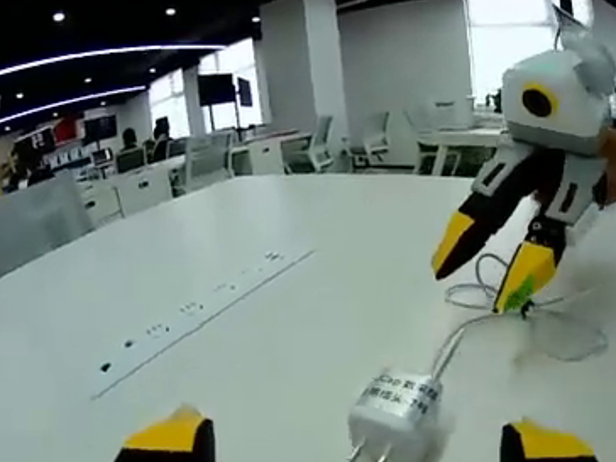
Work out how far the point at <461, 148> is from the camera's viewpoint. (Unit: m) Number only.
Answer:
2.147
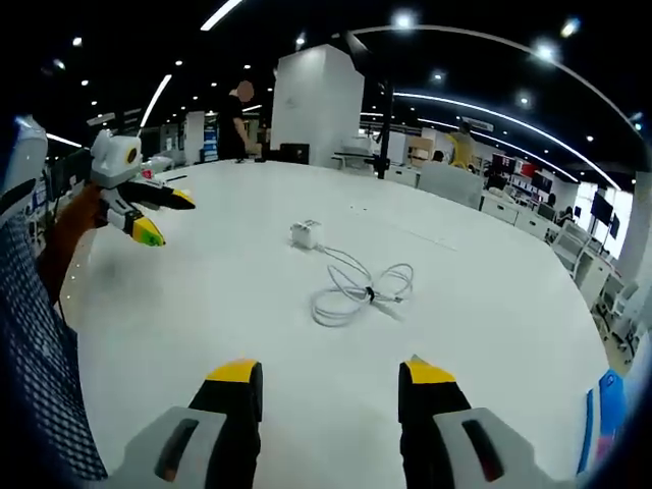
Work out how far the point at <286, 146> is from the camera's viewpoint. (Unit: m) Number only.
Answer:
2.794
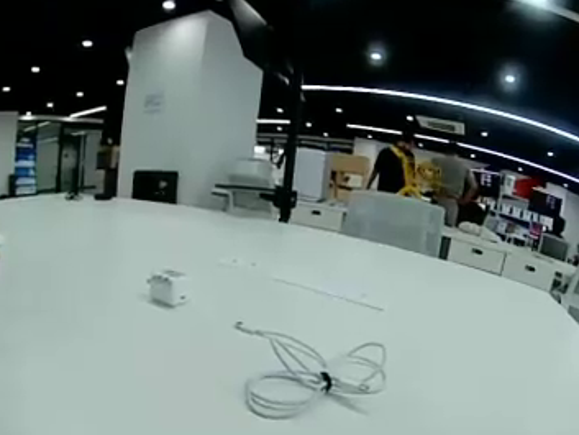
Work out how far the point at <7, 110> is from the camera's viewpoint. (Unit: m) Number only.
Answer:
4.969
